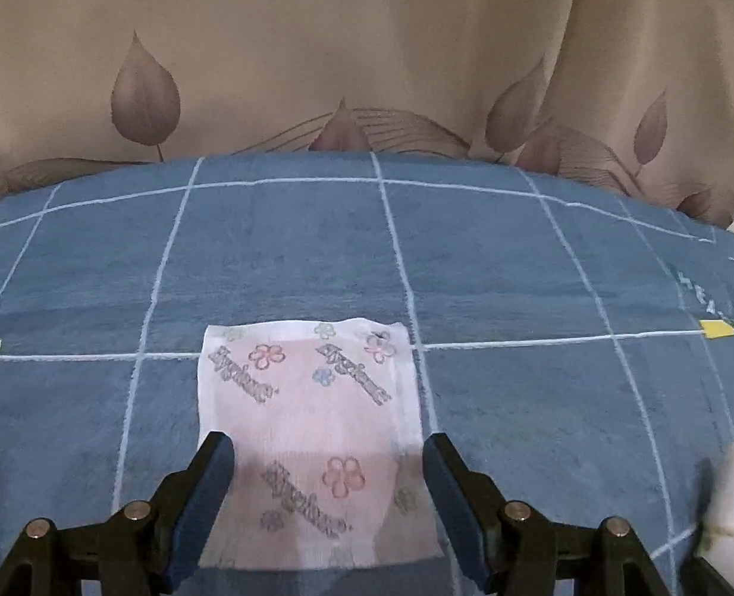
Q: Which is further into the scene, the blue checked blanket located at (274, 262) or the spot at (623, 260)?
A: spot at (623, 260)
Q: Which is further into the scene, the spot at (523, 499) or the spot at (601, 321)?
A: spot at (601, 321)
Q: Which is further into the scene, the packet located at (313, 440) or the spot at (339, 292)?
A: spot at (339, 292)
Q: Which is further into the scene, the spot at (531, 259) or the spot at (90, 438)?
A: spot at (531, 259)
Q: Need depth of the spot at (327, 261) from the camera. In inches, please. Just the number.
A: 7.2
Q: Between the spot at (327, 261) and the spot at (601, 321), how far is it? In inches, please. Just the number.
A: 6.4
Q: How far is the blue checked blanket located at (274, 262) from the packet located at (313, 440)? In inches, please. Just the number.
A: 3.8
